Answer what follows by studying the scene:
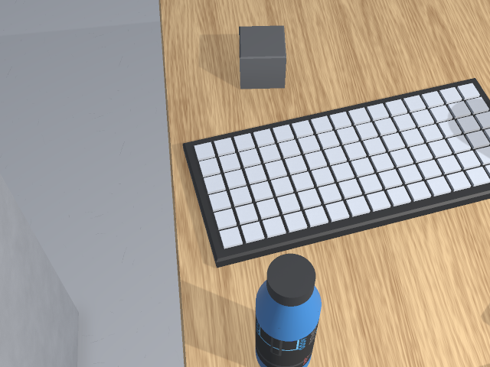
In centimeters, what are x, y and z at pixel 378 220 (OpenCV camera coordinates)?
(11.5, 3.2, 55.8)

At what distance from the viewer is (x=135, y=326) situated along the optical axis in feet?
4.883

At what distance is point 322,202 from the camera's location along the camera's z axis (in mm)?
567

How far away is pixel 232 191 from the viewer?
0.572m

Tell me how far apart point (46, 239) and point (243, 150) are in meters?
1.146

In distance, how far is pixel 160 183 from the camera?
171.0cm

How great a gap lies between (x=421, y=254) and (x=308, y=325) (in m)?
0.177

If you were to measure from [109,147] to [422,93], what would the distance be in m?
1.267

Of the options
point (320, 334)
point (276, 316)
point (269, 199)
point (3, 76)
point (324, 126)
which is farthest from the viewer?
point (3, 76)

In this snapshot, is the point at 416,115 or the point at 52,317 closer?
the point at 416,115

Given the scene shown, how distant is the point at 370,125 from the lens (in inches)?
24.07

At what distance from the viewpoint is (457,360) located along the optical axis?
0.501 metres

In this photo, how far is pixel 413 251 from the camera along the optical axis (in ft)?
1.820

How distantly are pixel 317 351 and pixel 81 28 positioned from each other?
69.24 inches

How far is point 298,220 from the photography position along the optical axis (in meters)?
0.554

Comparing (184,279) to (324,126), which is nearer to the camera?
(184,279)

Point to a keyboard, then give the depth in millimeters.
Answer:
[341,170], 583 millimeters

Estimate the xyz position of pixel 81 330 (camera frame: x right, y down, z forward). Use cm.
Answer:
(-37.4, 33.7, 148.4)
